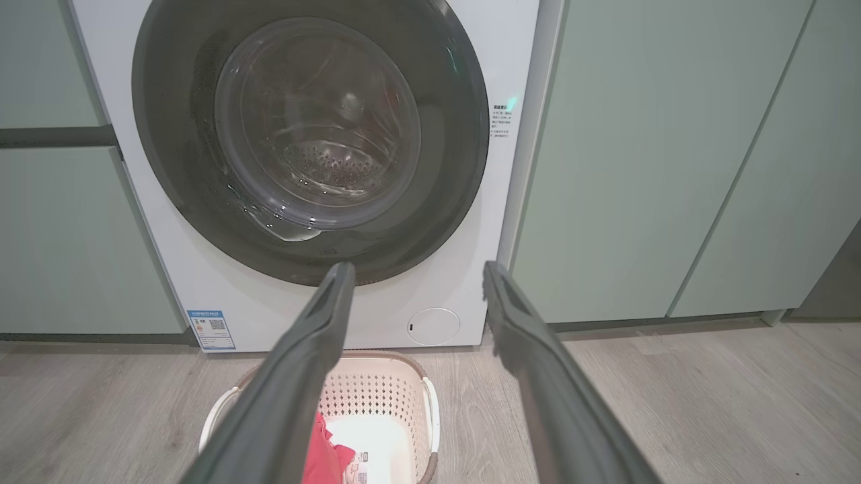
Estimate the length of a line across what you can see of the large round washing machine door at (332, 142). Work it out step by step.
Actual size ~ 47.8 cm
Edge pixels: (142, 142), (488, 142)
Size in pixels = 488 - 142 = 346 px
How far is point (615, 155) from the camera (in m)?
0.551
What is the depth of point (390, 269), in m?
0.564
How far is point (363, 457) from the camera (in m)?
0.541
